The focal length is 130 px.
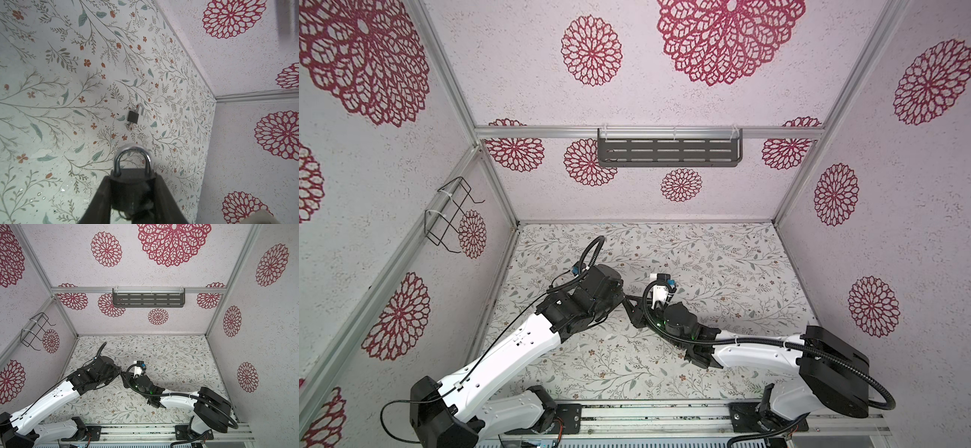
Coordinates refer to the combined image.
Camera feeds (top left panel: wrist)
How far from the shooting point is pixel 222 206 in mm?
638

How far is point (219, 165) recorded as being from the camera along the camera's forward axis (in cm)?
71.3

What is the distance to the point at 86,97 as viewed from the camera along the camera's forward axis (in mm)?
267

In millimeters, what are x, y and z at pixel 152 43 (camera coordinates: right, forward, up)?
(7, 425, 216)

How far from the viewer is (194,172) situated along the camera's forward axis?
2.031 ft

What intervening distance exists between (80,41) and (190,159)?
0.587 meters

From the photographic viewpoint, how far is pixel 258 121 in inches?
27.71

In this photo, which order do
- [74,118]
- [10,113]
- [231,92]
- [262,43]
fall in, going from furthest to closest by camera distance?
[231,92] > [262,43] > [74,118] > [10,113]

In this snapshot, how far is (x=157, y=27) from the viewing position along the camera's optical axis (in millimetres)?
442

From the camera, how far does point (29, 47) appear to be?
0.196m

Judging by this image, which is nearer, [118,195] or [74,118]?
[118,195]

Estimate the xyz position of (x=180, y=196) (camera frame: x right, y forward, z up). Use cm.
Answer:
(12.2, 53.2, -32.0)

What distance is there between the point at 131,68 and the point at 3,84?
0.271 m

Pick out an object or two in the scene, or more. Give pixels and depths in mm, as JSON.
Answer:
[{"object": "floor", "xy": [42, 97], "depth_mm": 210}]

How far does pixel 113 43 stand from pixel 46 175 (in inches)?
12.39

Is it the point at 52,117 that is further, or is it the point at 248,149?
the point at 248,149

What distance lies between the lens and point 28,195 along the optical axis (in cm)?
19.3

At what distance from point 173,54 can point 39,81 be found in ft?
1.479
